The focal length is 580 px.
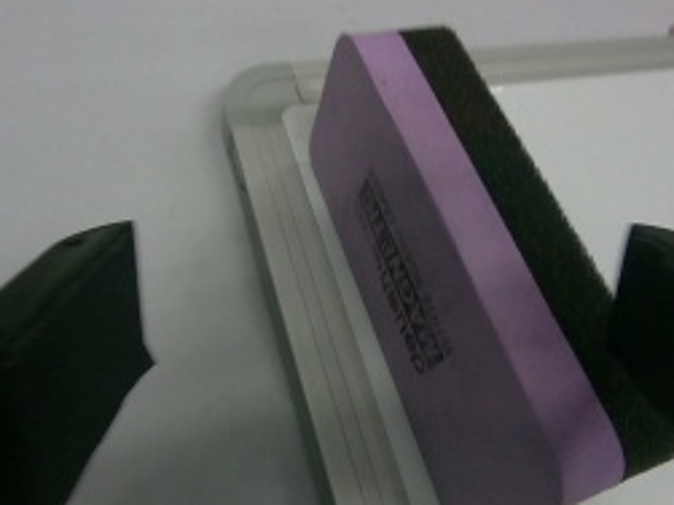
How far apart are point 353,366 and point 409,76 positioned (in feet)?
0.23

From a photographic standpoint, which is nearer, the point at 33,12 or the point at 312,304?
the point at 312,304

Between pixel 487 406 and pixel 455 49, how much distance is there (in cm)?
8.2

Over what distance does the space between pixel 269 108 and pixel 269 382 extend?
8.4 cm

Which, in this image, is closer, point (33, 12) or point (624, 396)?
point (624, 396)

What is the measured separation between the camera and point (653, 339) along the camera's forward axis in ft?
0.27

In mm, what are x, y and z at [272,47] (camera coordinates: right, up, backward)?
(-24, 75, -210)

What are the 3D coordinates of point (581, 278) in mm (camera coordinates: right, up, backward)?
(46, -5, -112)

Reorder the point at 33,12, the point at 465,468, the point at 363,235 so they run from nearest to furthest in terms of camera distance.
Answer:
the point at 465,468, the point at 363,235, the point at 33,12

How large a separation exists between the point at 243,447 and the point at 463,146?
0.09m

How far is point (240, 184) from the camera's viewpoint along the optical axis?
176 millimetres

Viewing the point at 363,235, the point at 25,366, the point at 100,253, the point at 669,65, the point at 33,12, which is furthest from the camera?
the point at 669,65

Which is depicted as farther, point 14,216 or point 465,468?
point 14,216

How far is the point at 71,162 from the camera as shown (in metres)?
0.17

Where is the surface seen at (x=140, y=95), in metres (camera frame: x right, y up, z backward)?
(-0.065, 0.052, -0.188)

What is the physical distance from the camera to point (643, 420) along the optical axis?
3.74 inches

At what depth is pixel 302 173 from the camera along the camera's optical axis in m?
0.17

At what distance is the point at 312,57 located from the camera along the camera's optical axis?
21.2cm

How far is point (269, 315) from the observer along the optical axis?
16.0 cm

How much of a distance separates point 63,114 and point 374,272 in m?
0.11

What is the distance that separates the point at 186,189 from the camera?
175 millimetres

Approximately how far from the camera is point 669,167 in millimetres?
206

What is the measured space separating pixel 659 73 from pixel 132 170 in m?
0.20
